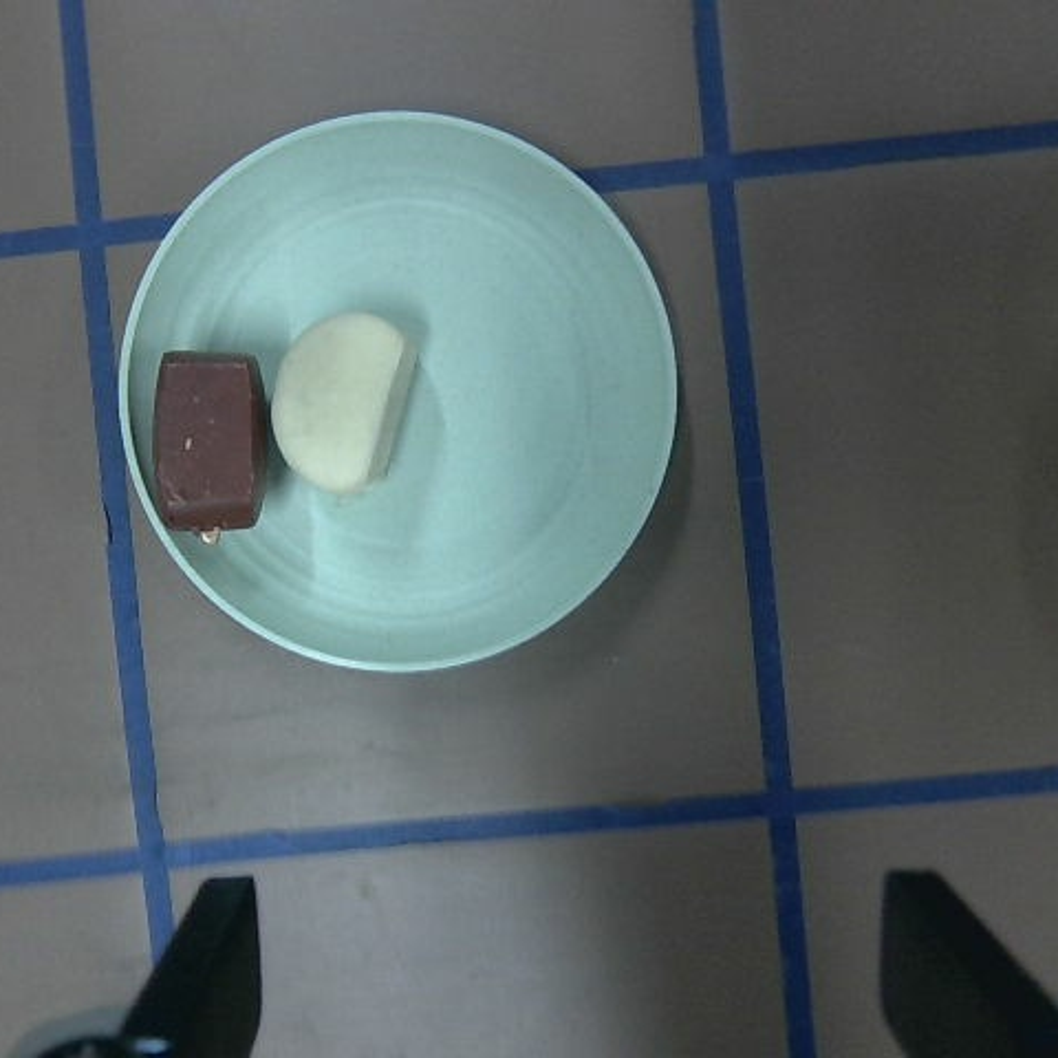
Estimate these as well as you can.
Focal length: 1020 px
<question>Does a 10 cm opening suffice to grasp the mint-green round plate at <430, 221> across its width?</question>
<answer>no</answer>
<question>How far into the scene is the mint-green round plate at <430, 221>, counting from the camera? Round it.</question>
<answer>about 15 in</answer>
